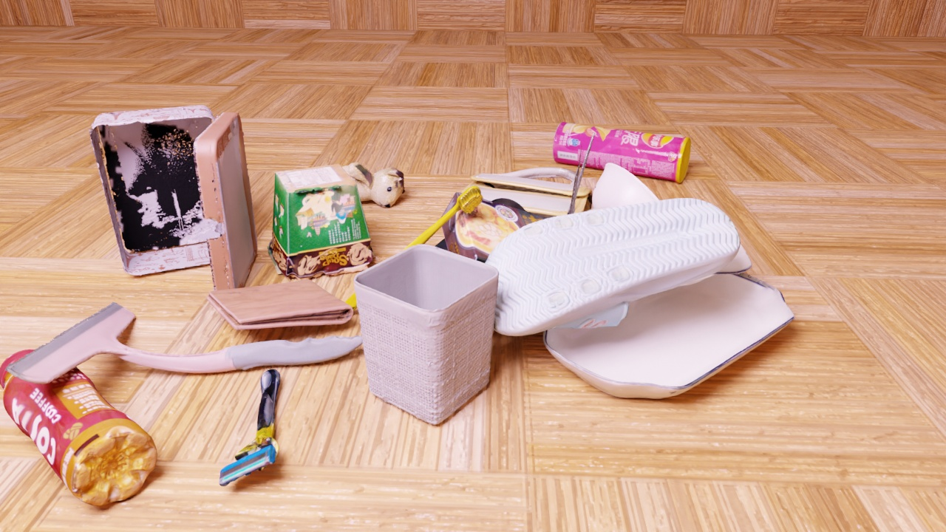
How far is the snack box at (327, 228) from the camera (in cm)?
79.8
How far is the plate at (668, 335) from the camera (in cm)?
65.0
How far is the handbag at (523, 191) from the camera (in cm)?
90.5
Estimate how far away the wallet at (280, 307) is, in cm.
67.0
